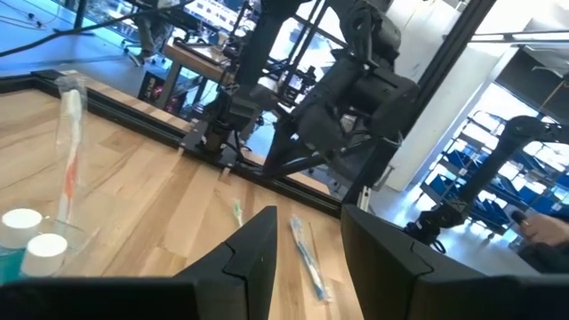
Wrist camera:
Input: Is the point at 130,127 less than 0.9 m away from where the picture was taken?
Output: Yes
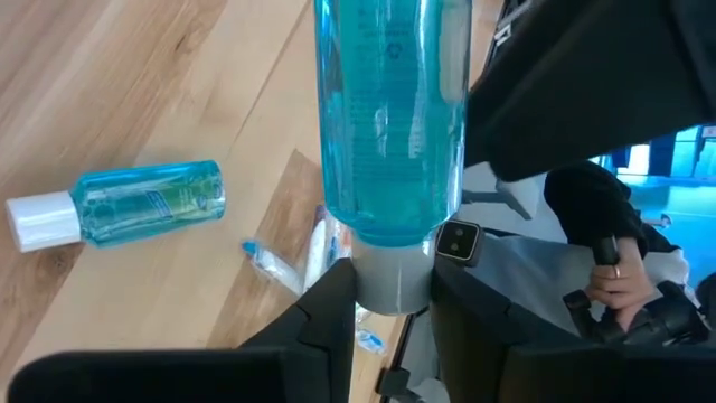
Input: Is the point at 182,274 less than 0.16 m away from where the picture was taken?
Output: No
